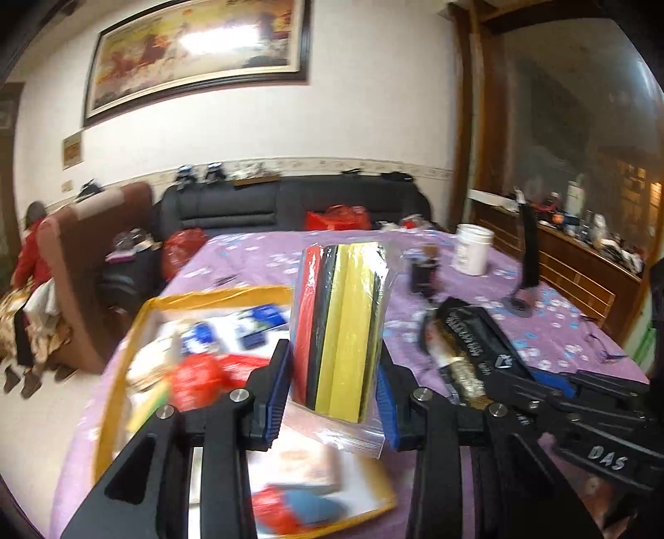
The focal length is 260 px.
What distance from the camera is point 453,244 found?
70.2cm

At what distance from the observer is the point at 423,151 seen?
1706 millimetres

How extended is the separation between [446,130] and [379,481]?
7.251 ft

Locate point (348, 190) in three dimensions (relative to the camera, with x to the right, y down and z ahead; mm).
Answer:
(110, -559, 1547)

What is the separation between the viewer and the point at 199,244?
3.946ft

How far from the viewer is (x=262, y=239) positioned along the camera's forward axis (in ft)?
2.272

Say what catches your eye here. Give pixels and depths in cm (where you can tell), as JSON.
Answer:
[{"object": "purple table", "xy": [551, 327]}, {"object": "clear bag", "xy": [338, 331]}, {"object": "yellow box", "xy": [125, 363], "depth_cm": 20.3}]

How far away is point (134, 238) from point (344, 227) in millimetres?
1239

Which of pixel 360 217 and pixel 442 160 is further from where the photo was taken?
pixel 442 160

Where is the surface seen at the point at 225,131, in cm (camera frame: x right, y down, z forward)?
(-71.3, -99.6, 140.4)

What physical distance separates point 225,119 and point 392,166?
1245 millimetres

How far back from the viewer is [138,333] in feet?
0.830

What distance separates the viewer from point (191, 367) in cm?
17.1

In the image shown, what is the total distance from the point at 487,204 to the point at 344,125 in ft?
3.545

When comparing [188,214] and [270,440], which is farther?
[188,214]

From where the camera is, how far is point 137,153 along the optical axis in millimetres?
1291

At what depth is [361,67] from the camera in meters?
1.344

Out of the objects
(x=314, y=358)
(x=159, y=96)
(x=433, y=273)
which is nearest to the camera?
(x=314, y=358)
